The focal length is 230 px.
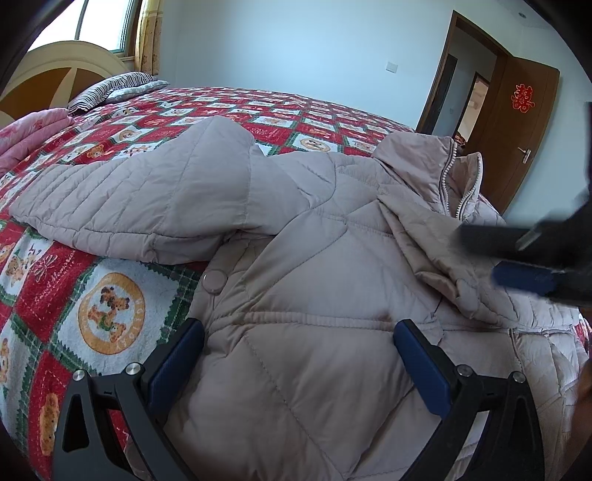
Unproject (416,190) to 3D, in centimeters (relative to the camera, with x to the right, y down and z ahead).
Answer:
(14.3, -7.8, 24.2)

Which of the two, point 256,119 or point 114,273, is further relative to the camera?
point 256,119

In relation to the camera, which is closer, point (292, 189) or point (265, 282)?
point (265, 282)

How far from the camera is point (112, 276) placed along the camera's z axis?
10.8 cm

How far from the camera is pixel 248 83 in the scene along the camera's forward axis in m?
1.495

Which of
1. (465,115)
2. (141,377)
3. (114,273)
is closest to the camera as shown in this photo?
(141,377)

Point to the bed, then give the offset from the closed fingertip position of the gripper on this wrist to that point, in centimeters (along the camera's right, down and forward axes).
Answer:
(111, 307), offset (-10.7, -0.4, -3.6)

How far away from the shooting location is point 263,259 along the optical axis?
0.117 metres

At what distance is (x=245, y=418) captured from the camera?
70 mm

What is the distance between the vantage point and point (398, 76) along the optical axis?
54.33 inches

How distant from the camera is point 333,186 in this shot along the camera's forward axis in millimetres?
191

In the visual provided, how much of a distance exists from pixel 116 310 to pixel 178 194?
80 mm

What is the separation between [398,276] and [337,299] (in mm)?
48

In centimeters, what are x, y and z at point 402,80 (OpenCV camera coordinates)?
(90.4, -151.5, 140.0)

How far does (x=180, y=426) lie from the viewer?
0.064m

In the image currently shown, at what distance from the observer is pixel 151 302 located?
0.347 feet

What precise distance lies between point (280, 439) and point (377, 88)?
7.176ft

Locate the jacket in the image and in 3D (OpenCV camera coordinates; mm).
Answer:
(296, 259), at (-1, 3, 123)

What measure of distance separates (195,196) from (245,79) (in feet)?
6.596
